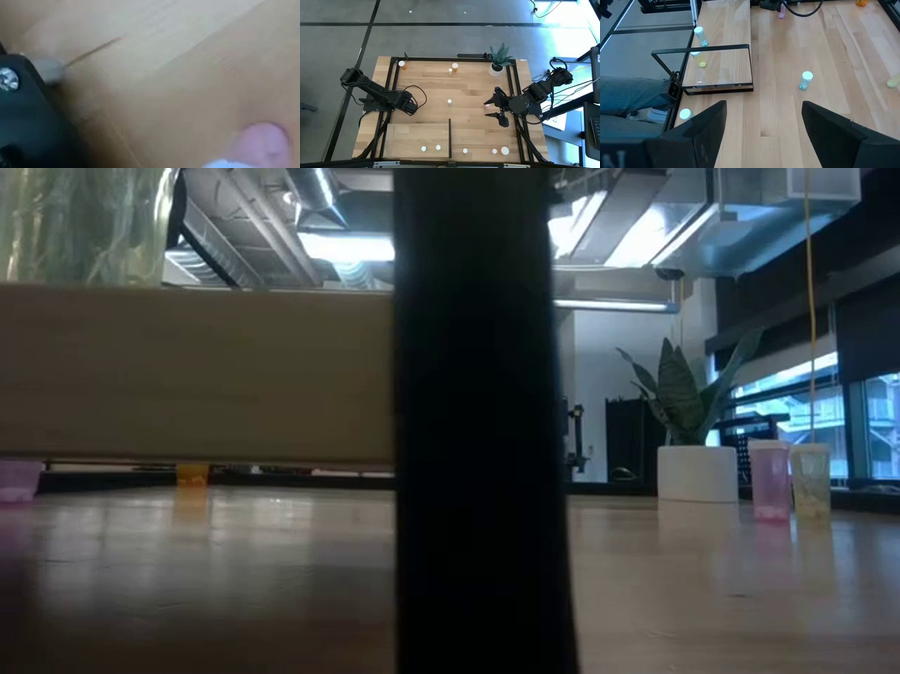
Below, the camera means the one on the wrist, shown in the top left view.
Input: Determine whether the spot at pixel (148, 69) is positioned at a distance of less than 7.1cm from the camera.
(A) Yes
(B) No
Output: (B)
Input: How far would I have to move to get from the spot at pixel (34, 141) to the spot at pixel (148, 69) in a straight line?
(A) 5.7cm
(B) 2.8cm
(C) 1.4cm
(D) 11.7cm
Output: (A)
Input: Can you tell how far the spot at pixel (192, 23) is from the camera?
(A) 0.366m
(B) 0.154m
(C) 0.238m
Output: (B)
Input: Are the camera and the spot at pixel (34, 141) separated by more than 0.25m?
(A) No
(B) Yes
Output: (A)
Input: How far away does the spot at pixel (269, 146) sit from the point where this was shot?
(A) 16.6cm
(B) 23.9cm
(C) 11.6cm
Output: (C)
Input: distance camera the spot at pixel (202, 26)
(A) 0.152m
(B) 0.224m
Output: (A)
